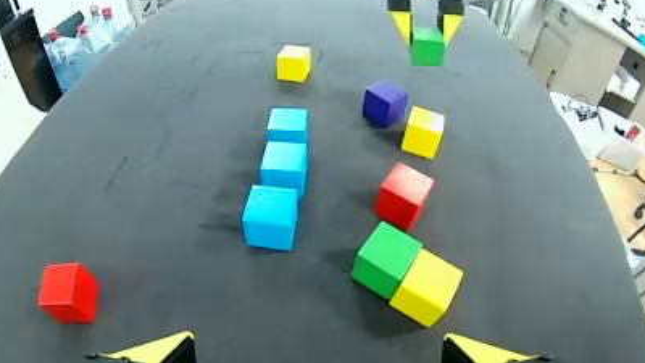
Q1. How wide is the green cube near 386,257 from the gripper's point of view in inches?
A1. 1.2 inches

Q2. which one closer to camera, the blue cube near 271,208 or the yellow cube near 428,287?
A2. the yellow cube

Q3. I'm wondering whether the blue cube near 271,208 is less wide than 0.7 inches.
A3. no

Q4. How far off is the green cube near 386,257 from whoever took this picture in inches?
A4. 7.7 inches

